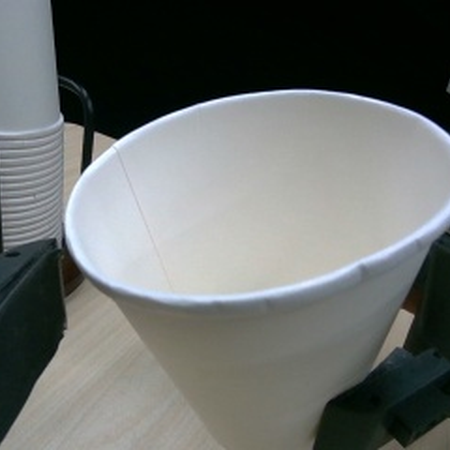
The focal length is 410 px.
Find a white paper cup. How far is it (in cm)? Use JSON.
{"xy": [259, 212], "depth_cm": 12.7}
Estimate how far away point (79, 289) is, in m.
0.28
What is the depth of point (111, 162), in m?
0.10
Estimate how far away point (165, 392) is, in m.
0.23
